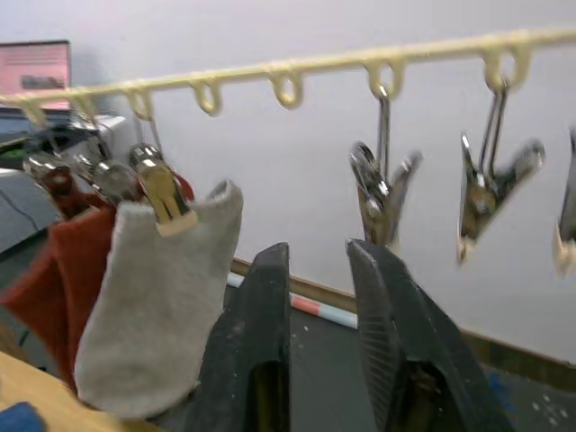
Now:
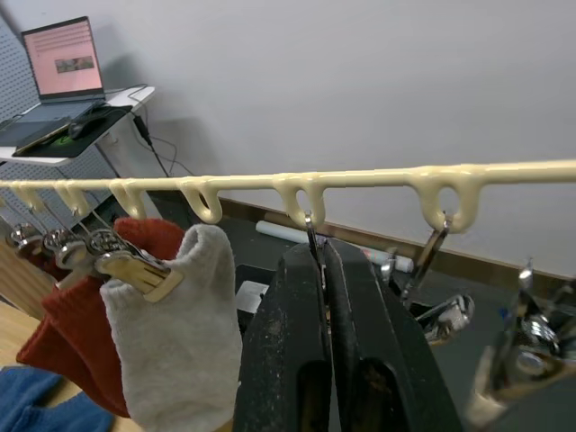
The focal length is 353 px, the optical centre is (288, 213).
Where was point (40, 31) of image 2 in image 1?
[11, 47]
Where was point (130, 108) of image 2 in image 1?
[97, 132]
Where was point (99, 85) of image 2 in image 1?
[66, 106]
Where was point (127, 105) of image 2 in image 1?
[93, 129]
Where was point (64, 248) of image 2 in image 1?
moved
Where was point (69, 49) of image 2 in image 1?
[40, 67]
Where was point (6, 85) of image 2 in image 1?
out of view
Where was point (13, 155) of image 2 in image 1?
out of view
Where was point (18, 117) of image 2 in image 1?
out of view
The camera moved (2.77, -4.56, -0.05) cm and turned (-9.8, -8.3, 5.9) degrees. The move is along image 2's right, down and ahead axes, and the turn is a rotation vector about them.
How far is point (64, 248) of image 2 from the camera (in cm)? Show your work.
Same point in image 1: it moved, so can't triangulate
Depth by eye ≈ 15.4 cm
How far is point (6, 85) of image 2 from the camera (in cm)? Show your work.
Same point in image 1: out of view, so can't triangulate
Depth by eye ≈ 132.8 cm
